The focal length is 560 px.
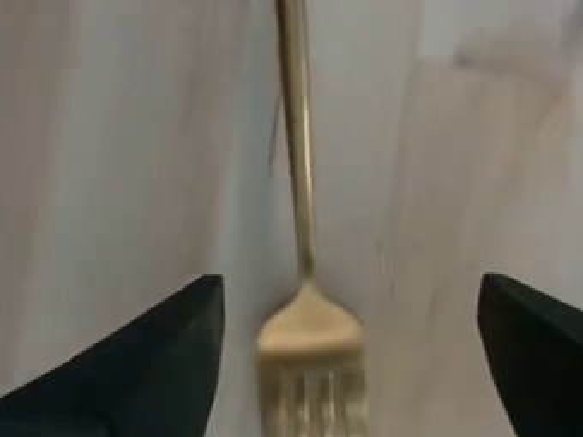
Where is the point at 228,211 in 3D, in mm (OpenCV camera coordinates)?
(-15, -2, 141)

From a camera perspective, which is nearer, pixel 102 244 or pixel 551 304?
pixel 551 304

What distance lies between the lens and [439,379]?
137mm

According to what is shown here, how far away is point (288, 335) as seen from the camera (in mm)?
134

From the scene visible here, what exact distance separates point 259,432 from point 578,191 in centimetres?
10.1

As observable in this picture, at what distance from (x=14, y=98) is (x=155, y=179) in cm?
4.1

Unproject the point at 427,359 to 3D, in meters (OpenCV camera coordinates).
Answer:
(0.034, 0.035, 0.137)

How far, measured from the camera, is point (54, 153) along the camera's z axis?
14.2 centimetres

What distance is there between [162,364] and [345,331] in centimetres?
7.0

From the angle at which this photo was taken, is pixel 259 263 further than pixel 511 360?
Yes

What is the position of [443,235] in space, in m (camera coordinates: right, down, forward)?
(0.038, 0.004, 0.140)

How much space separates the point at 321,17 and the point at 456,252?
0.230ft

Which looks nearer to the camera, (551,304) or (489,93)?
(551,304)

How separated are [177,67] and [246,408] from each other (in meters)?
0.087

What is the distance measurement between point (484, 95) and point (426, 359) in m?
0.069

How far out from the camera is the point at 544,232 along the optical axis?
14.0 cm

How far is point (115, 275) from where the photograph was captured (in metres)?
0.139

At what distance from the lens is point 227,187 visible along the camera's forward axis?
14.1 centimetres

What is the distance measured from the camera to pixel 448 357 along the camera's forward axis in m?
0.138

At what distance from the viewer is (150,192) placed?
0.141 meters

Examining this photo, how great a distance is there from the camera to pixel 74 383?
0.215 feet
